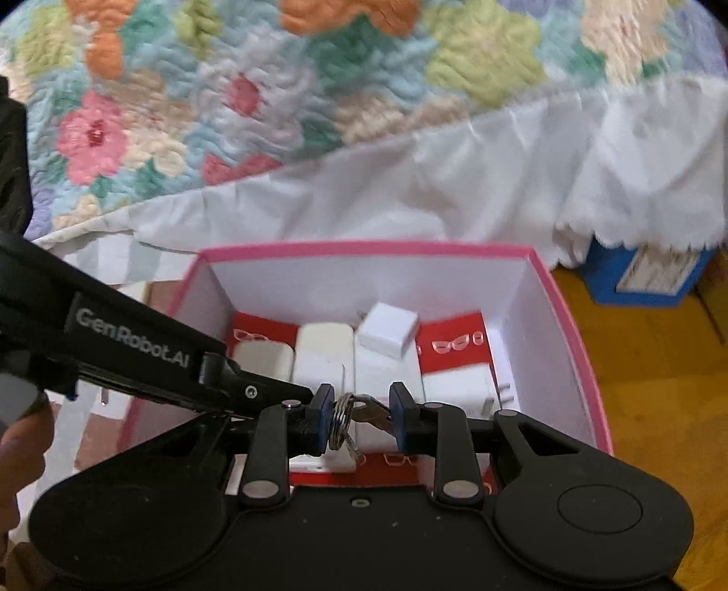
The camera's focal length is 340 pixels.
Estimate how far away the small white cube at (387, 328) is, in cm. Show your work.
True span ≈ 4.3 cm
Endpoints: (379, 353), (395, 307)
Span in the image = √((395 − 379)² + (353 − 307)²) = 49 px
Depth = focal length × true span / span in the image = 340 × 4.3 / 49 = 29.8 cm
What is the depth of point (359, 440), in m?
0.229
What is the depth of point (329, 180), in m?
0.341
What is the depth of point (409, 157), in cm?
30.7
